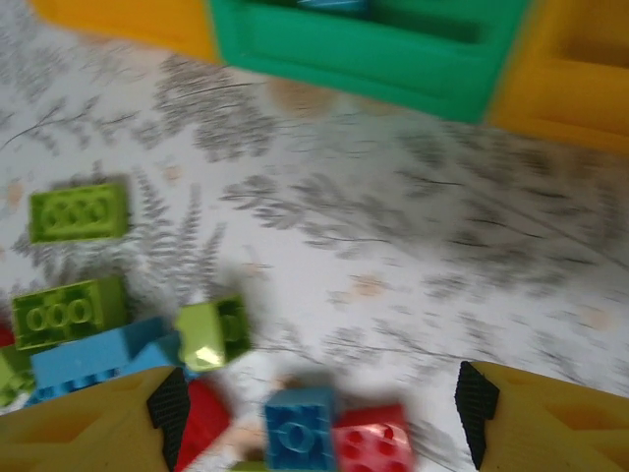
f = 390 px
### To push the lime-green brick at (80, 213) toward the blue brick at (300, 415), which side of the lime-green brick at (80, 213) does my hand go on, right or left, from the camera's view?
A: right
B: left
B

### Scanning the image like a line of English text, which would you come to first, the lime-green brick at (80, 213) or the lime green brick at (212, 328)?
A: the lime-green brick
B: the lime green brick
A

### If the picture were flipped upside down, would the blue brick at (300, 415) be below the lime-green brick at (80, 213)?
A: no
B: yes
A

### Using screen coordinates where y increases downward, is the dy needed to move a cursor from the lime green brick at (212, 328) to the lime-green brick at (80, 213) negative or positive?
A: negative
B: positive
A

